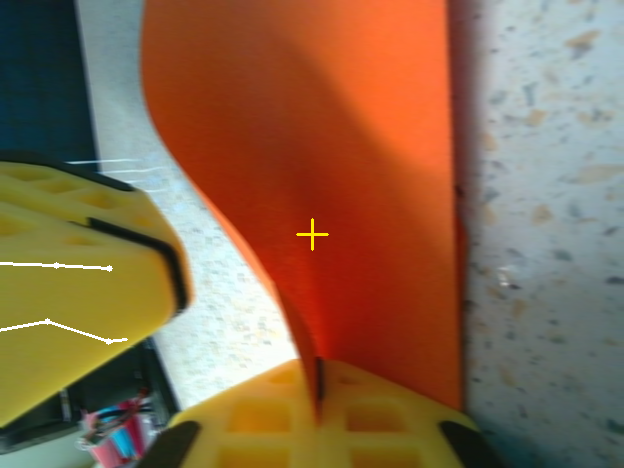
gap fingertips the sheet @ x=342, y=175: 2.0 in
